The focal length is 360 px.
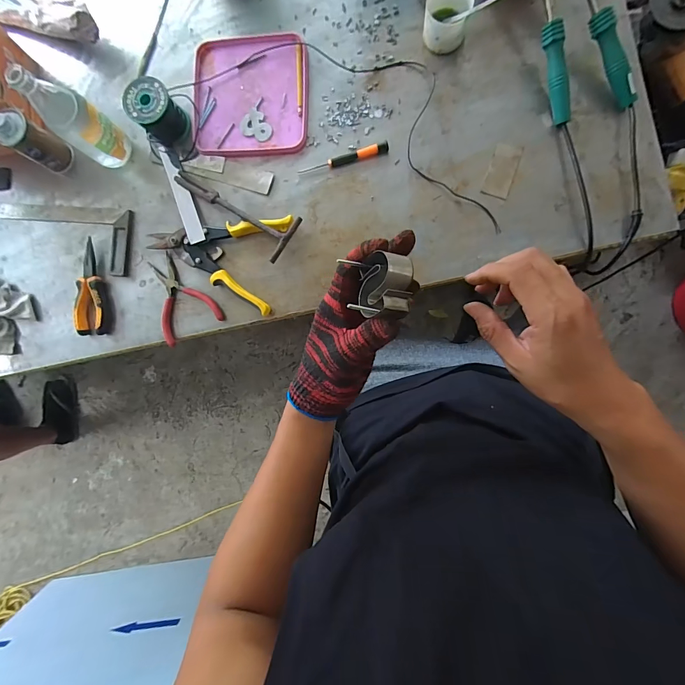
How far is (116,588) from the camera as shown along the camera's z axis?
4.782ft

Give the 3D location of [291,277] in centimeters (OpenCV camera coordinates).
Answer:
(-8.1, -10.3, 56.9)

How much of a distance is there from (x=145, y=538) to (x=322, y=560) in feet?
4.871

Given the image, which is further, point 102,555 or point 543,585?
point 102,555

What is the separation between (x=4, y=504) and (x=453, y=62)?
6.908 ft

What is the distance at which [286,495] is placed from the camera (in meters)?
0.347

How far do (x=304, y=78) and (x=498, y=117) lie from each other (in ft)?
1.010

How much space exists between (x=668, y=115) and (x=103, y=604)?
2.329 meters

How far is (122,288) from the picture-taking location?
0.601 m

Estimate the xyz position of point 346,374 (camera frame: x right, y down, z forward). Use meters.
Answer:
(0.004, 0.028, 0.314)

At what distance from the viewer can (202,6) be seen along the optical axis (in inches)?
23.44

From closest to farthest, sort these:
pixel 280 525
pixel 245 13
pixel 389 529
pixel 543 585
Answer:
pixel 543 585
pixel 389 529
pixel 280 525
pixel 245 13

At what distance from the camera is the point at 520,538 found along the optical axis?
0.273 meters

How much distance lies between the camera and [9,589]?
1.414 metres

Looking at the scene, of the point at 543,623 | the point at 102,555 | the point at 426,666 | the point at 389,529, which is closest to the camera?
the point at 426,666

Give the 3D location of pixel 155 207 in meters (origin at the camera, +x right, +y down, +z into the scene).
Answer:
(-0.315, -0.227, 0.599)

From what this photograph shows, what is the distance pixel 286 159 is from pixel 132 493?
4.614 feet

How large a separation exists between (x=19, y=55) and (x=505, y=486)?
946 millimetres

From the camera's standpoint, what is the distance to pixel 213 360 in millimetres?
1365

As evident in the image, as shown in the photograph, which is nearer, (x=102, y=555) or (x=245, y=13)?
(x=245, y=13)

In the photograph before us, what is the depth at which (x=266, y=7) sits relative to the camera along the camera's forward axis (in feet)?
1.914

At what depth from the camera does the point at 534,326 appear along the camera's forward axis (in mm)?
272

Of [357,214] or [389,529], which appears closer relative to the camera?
[389,529]
